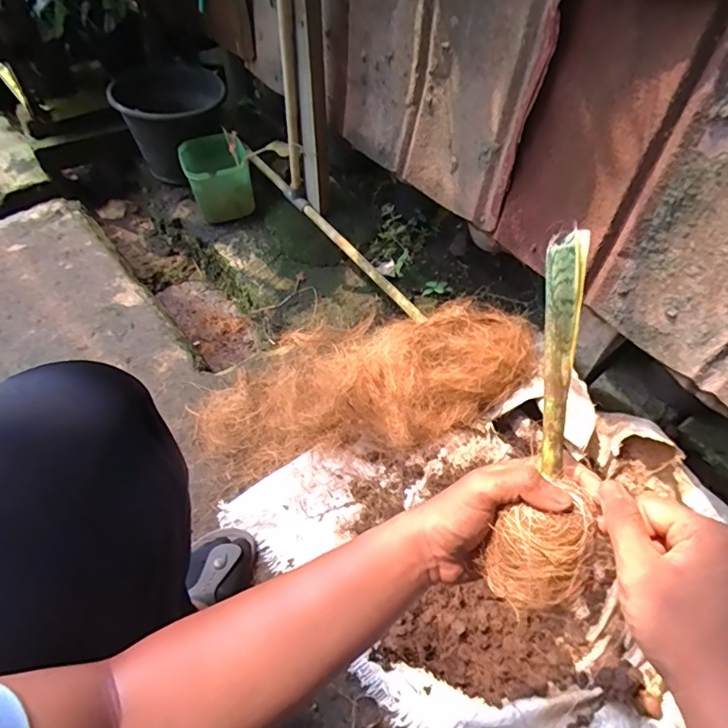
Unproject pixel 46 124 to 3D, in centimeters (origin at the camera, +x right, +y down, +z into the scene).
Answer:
(-84.8, -64.0, 130.4)

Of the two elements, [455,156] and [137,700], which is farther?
[455,156]

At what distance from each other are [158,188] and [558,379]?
1.303 meters

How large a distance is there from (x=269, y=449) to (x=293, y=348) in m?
0.216

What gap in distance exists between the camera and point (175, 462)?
40.7 cm

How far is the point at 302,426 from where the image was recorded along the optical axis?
0.825 meters

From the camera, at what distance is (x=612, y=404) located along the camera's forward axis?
883 mm

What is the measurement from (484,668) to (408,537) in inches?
16.56

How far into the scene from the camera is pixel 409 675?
65.5cm

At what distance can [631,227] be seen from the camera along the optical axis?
0.630m

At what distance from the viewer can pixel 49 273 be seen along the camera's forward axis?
112.5cm

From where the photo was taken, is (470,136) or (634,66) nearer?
(634,66)

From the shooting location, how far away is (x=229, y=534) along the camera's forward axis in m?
0.761

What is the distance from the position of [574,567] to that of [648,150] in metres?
0.498

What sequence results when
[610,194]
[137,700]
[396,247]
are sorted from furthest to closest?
1. [396,247]
2. [610,194]
3. [137,700]

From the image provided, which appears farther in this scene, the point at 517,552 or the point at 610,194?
the point at 610,194

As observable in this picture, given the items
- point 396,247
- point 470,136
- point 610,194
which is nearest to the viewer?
point 610,194

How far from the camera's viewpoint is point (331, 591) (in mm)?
353

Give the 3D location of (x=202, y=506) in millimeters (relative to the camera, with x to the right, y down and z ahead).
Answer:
(-264, 233, 797)

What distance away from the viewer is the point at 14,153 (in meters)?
1.408

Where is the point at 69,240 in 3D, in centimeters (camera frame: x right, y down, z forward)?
(-72.5, -30.4, 120.2)

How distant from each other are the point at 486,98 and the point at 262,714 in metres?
0.785

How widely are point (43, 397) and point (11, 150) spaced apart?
4.810ft
